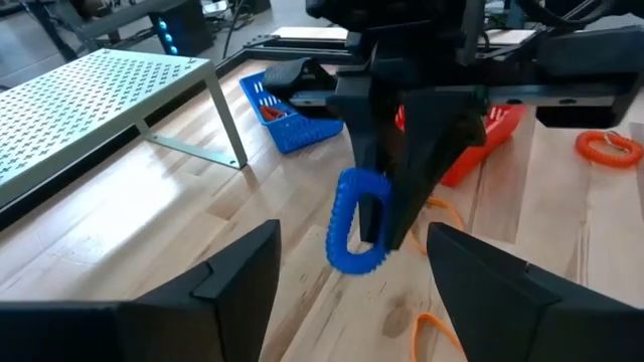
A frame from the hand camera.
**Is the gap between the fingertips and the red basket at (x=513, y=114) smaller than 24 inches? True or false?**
true

